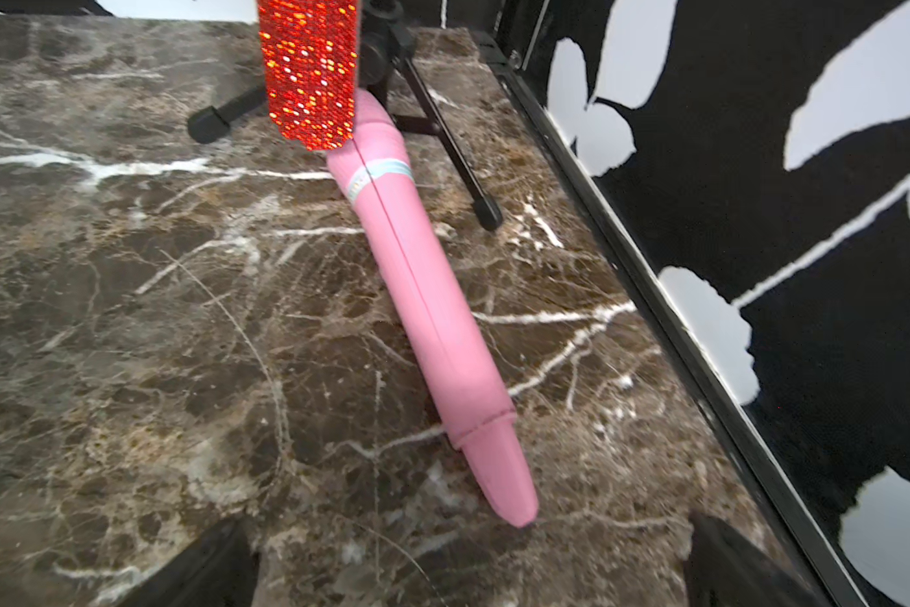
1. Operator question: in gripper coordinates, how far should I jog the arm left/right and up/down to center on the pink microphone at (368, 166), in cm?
Move 5.3 cm left and 3.6 cm up.
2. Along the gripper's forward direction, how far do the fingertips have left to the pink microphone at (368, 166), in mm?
173 mm.
